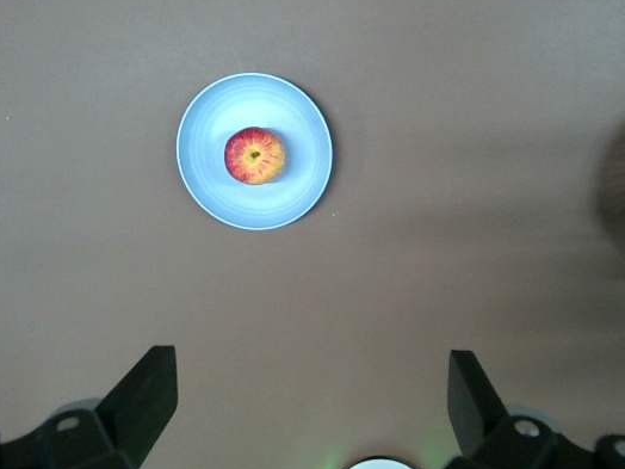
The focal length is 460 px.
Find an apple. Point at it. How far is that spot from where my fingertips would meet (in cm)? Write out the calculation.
Where the fingertips would meet: pixel (313, 376), depth ≈ 16.4 cm
Apple: pixel (255, 152), depth ≈ 54.1 cm
Ahead = object depth - fingertip depth = 54.1 - 16.4 = 37.7 cm
Right of the fingertips ≈ -9.1 cm
Down from the fingertips ≈ -12.1 cm
Straight-line distance = √(ahead² + right² + down²) = √(37.7² + (-9.1)² + (-12.1)²) = 40.6 cm
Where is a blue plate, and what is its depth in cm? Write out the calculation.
Location: (245, 100)
Edge pixels: (254, 73), (254, 229)
Span in pixels = 229 - 73 = 156 px
Physical span ≈ 19.9 cm
Distance = focal length × physical span / span in pixels = 460 × 19.9 / 156 = 58.7 cm
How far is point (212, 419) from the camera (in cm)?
70.3
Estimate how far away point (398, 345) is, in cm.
66.0
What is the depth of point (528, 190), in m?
0.602
